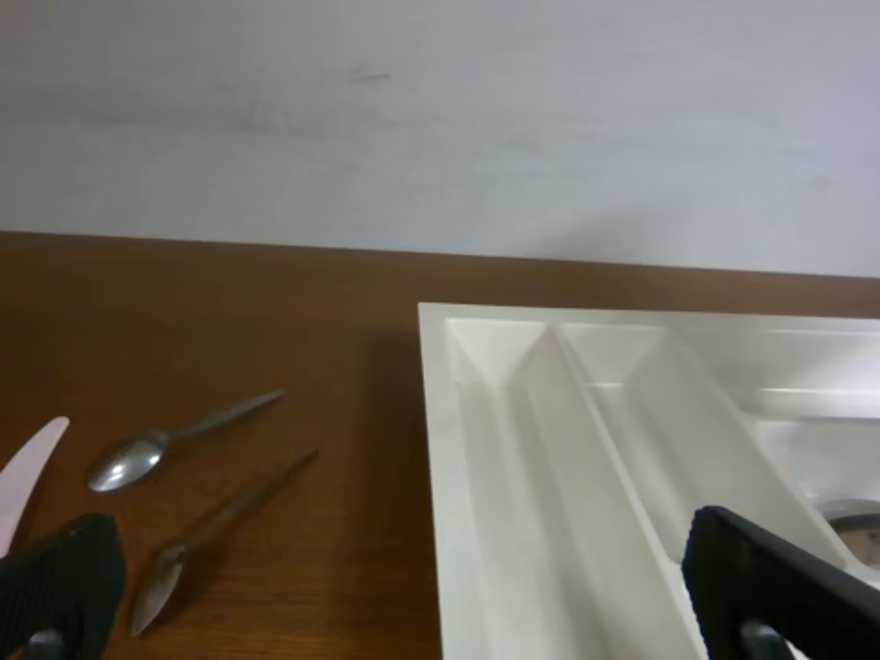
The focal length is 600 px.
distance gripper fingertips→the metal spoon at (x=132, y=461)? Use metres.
Something like 0.277 metres.
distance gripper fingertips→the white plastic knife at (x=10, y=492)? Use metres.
Something like 0.310 metres.
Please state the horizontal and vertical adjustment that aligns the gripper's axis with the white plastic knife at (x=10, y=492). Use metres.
Go 0.213 metres left and 0.144 metres down.
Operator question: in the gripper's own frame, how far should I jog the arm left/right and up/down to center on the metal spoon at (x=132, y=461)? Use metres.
It's 0.151 metres left and 0.135 metres down in the gripper's frame.
